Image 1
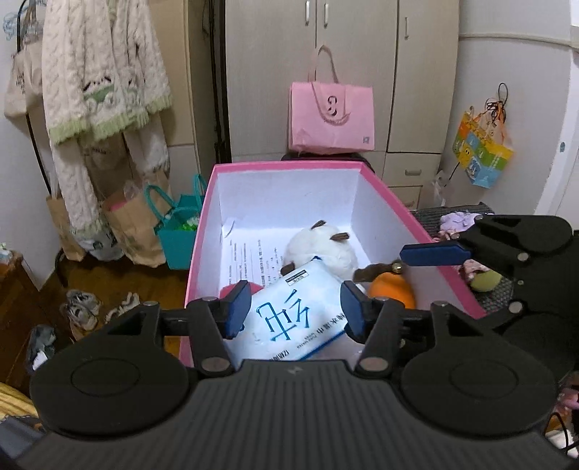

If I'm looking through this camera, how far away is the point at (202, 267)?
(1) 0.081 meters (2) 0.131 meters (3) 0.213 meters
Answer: 3
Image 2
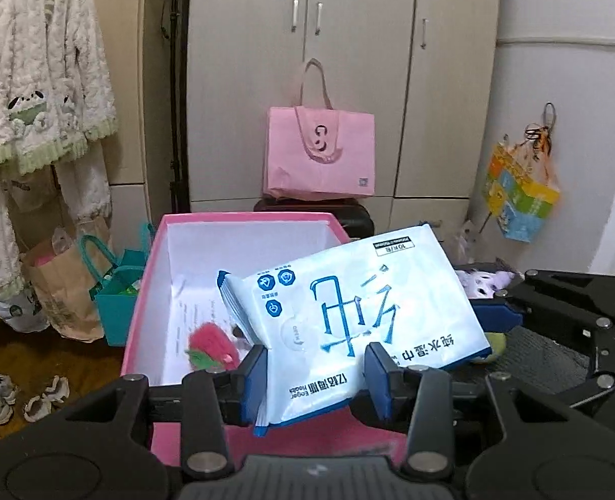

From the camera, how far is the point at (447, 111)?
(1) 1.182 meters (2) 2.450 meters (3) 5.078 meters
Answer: 1
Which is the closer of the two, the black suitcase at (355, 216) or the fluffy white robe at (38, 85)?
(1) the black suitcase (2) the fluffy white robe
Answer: 2
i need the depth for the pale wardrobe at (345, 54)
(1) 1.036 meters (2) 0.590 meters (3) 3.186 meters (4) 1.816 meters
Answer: 1
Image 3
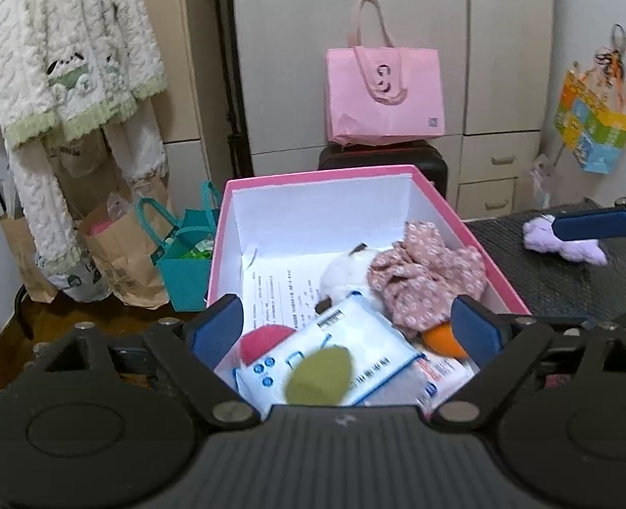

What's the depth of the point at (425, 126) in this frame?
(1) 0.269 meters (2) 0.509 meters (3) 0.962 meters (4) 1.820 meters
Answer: 3
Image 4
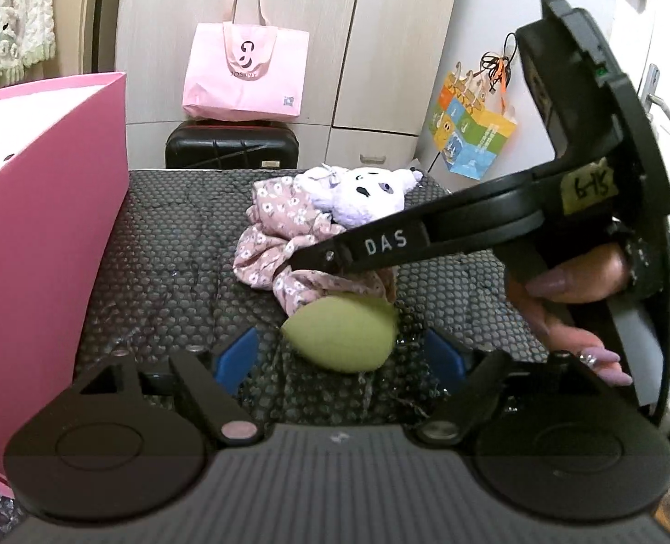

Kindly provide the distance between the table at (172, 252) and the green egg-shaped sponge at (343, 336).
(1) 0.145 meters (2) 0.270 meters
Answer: 1
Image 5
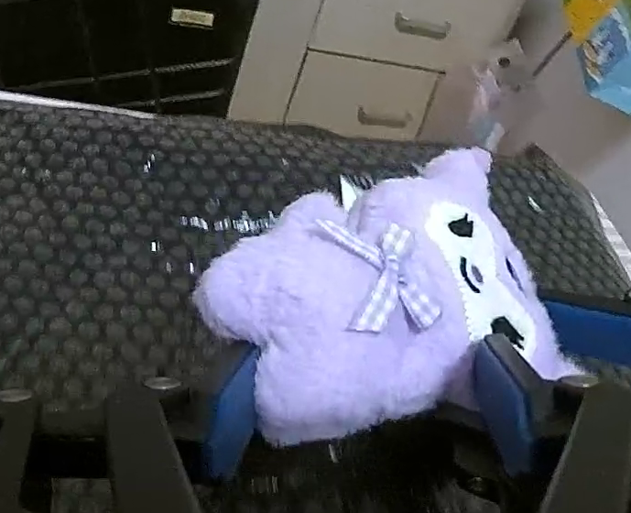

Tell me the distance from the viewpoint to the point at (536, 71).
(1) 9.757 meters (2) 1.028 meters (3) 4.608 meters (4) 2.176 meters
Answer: 2
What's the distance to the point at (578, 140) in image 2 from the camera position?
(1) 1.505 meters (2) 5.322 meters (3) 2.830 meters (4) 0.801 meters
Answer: 4
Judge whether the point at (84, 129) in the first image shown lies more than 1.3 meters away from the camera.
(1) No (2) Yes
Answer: 1
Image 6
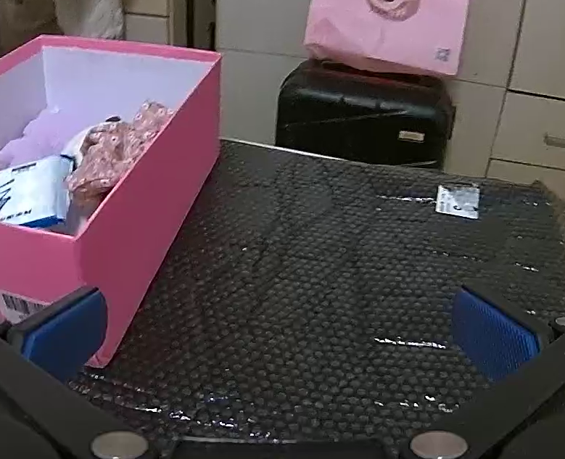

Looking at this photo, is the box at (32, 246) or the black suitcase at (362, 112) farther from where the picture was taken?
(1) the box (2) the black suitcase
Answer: 2
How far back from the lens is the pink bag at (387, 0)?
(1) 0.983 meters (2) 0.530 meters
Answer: 1
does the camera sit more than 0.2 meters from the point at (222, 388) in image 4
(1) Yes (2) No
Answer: 2
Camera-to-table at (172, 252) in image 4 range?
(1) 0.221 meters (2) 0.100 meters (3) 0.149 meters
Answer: 1
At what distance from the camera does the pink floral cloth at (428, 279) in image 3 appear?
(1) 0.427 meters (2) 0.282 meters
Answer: 2
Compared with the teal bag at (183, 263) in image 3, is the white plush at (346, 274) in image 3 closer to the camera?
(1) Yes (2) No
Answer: 1
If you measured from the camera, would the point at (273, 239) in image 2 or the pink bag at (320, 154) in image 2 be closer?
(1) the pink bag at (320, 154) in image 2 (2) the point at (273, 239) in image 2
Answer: 2
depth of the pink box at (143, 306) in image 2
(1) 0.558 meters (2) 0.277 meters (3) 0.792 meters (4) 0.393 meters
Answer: 2
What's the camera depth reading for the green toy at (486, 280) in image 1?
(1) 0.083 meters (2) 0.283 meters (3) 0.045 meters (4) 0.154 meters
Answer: 2
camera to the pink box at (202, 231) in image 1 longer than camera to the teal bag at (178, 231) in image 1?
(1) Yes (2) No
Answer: 2
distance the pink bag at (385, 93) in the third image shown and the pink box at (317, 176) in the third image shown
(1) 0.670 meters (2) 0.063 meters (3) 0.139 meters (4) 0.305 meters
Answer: 1
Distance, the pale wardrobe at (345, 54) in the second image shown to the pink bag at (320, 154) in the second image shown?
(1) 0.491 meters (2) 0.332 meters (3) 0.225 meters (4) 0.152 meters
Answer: 2
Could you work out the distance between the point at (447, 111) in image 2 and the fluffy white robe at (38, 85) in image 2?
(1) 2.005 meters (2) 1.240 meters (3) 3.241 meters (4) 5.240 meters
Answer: 2
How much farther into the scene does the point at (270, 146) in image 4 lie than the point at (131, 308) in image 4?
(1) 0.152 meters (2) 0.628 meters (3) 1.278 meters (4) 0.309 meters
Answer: 2
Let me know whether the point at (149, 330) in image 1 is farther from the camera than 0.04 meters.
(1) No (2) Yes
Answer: 2
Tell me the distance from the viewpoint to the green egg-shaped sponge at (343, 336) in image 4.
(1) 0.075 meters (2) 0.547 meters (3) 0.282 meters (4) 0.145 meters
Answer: 4
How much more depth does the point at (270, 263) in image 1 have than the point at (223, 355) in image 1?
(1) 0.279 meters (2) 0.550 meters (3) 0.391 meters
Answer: 1
